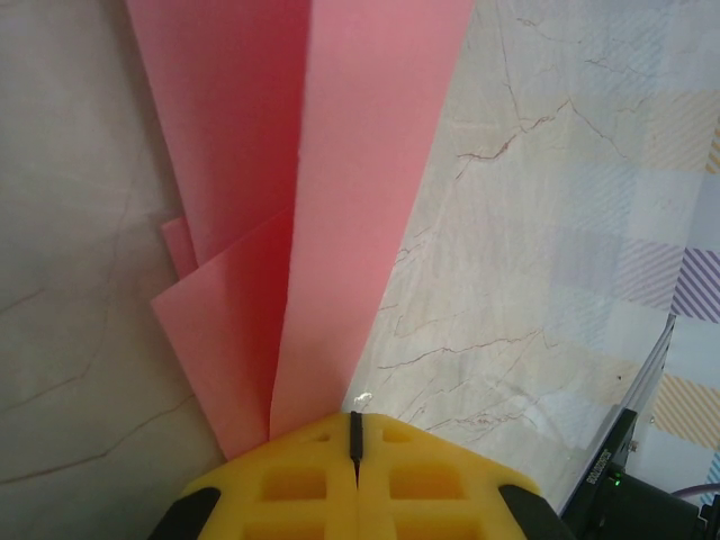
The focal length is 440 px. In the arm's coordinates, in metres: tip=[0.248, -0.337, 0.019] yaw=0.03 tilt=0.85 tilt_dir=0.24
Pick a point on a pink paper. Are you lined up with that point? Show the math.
Pink paper: pixel (380, 55)
Where the gripper would land, going straight down: (344, 431)
Offset right in the image ≈ 0.008 m
Offset up in the image ≈ 0.074 m
Image right, in the arm's axes = (cos(yaw), sin(yaw)) = (cos(0.03), sin(0.03)) = (1.000, 0.030)
Image up, in the arm's axes = (-sin(yaw), cos(yaw)) = (-0.030, 1.000)
Move = offset right × image right + offset up × image up = 0.008 × (1.000, 0.030) + 0.074 × (-0.030, 1.000) = (0.006, 0.074) m
Target = tip + move = (0.248, -0.337) + (0.006, 0.074) = (0.254, -0.263) m
Length of the move = √(0.006² + 0.074²) = 0.074 m
Lined up (within 0.02 m)? 0.074 ≥ 0.02, so no
